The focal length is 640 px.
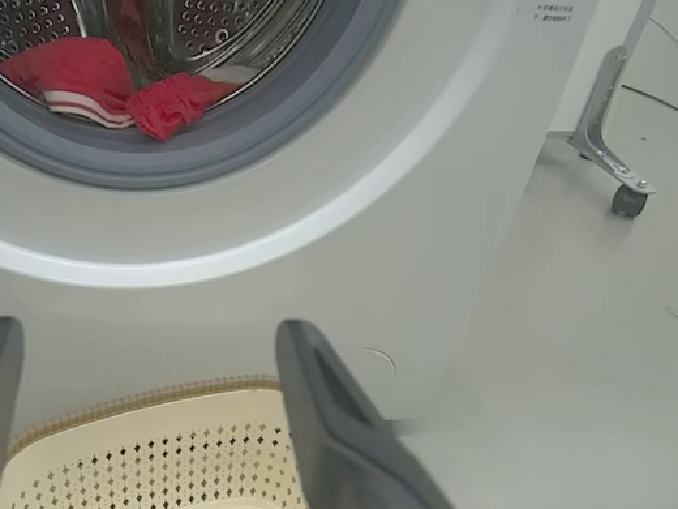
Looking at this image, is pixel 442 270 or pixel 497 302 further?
pixel 497 302

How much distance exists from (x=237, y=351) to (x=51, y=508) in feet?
0.65

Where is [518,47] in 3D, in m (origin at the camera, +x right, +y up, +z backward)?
(0.109, 0.131, -0.449)

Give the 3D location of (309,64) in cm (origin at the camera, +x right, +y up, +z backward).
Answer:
(-2.0, 12.5, -43.4)

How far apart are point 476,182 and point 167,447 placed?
31.1cm

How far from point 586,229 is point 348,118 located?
86.6cm

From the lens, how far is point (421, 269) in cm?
54.8

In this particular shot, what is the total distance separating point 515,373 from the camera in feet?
2.89

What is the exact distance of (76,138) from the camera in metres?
0.40

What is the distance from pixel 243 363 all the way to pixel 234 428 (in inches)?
2.57

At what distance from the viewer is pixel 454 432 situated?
0.76 metres

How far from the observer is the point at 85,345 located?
0.49 metres

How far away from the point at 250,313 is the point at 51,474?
0.20m

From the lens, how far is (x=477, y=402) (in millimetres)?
810

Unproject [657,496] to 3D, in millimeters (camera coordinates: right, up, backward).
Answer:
(344, -269, -802)

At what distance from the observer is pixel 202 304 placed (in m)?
0.50

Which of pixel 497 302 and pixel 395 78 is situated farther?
pixel 497 302

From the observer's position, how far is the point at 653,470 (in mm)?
834

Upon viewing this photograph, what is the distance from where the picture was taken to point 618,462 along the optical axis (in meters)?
0.82

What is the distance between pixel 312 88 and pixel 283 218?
0.325 ft

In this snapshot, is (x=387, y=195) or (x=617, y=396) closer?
(x=387, y=195)
